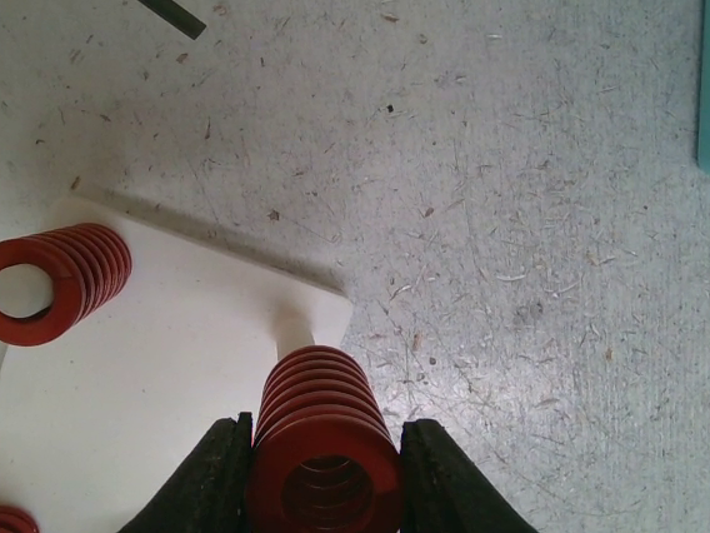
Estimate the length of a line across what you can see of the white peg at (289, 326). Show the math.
True size ≈ 1.6 cm
Opposite edges: (271, 331), (310, 322)
Apparent size = √((310 - 271)² + (331 - 322)²) = 40 px
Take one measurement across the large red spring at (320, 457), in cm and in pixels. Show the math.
True size ≈ 2.6 cm
Opposite edges: (253, 457), (399, 457)
Apparent size = 399 - 253 = 146 px
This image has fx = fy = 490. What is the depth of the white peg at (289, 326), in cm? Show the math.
Distance = focal length × true size / apparent size = 490 × 1.6 / 40 = 19.6 cm
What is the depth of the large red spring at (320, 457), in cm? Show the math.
Distance = focal length × true size / apparent size = 490 × 2.6 / 146 = 8.7 cm
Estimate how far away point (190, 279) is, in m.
0.190
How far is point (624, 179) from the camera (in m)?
0.214
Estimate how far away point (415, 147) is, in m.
0.202
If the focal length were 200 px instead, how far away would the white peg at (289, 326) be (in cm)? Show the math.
Distance = focal length × true size / apparent size = 200 × 1.6 / 40 = 8.0 cm
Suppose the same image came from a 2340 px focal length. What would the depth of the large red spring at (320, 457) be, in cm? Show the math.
Distance = focal length × true size / apparent size = 2340 × 2.6 / 146 = 41.7 cm
